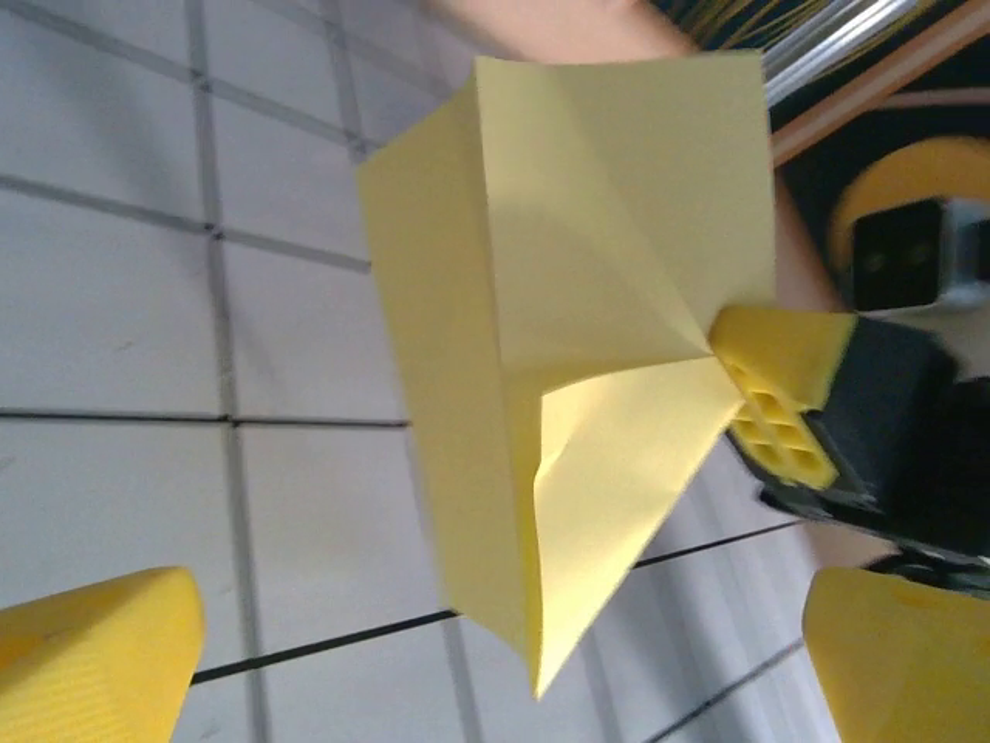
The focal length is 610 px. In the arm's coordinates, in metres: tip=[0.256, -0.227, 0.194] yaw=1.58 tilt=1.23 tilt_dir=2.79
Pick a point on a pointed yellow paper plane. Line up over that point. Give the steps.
Pointed yellow paper plane: pixel (568, 223)
Where the gripper would land: (117, 707)
Gap right in the picture ≈ 0.032 m
Gap up in the picture ≈ 0.114 m
Picture right, in the arm's axes = (cos(yaw), sin(yaw)) = (cos(1.58), sin(1.58)) = (-0.009, 1.000)
Picture up, in the arm's axes = (-sin(yaw), cos(yaw)) = (-1.000, -0.009)
Move = gap right × picture right + gap up × picture up = 0.032 × (-0.009, 1.000) + 0.114 × (-1.000, -0.009) = (-0.114, 0.031) m
Target = tip + move = (0.256, -0.227) + (-0.114, 0.031) = (0.142, -0.196) m
Distance to move = √((-0.114)² + 0.031²) = 0.118 m
Lined up before moving (within 0.02 m)? 0.118 ≥ 0.02, so no
